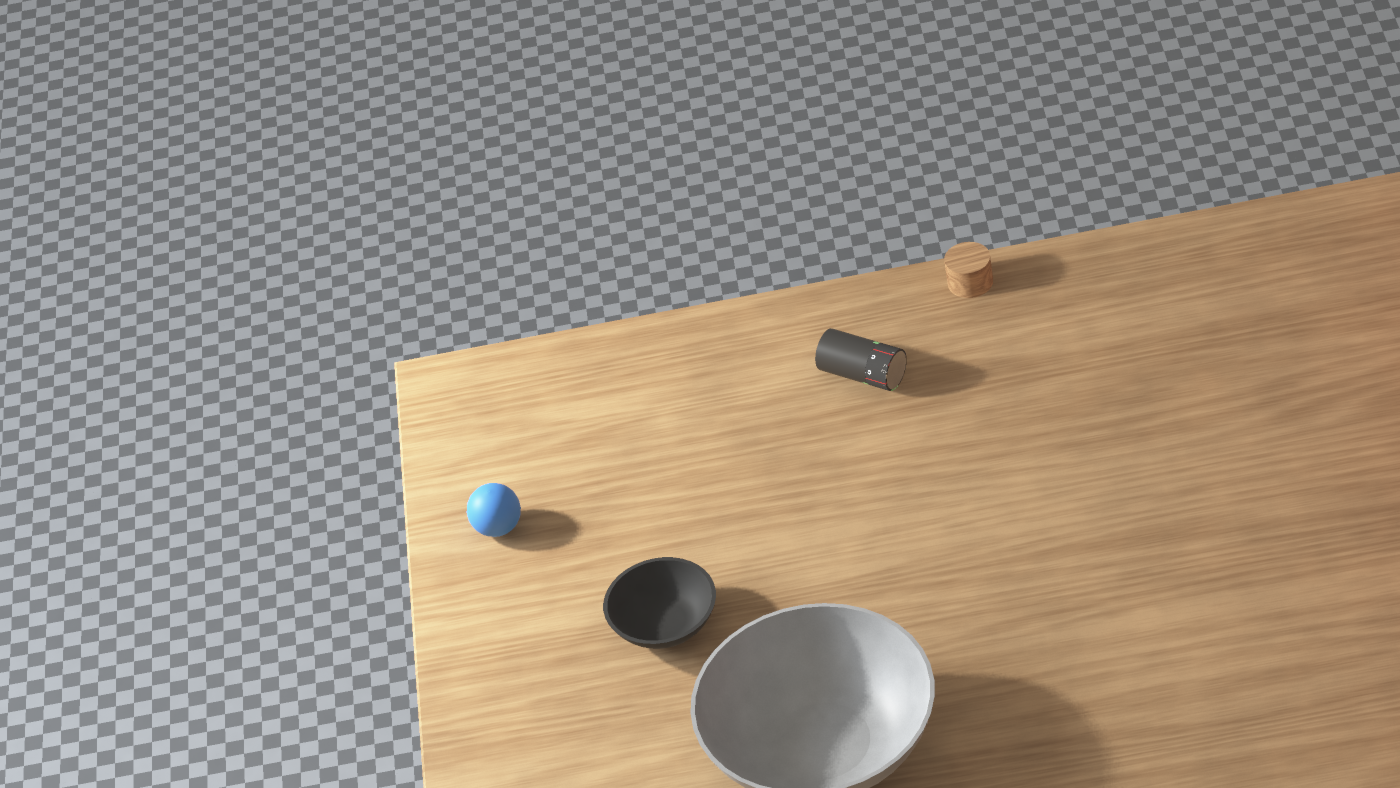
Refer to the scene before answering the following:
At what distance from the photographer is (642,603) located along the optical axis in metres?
2.530

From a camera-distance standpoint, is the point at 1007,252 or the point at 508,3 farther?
the point at 508,3

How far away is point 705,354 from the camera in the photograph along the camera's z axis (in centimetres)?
270.7

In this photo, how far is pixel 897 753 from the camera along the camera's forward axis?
238.3 cm

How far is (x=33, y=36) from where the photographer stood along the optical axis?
14.793ft

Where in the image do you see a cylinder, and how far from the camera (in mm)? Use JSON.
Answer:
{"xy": [968, 269], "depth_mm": 2690}

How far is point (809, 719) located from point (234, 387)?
1688 millimetres

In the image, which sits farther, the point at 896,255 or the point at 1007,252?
the point at 896,255

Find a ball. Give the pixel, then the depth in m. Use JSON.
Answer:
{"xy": [493, 509], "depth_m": 2.578}

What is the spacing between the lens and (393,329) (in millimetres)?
4019

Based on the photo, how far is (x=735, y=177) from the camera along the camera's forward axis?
4.111 m

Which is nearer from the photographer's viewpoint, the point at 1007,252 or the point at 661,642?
the point at 661,642

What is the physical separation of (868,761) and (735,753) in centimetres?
9.1

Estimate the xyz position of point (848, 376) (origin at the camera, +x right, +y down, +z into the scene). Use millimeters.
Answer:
(112, -13, 2648)

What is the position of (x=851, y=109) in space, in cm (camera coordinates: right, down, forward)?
(17.9, -33.6, 416.4)

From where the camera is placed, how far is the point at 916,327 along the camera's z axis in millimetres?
2692

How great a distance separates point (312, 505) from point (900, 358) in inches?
52.71

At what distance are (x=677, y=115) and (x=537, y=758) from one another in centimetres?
185.1

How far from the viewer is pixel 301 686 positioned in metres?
3.659
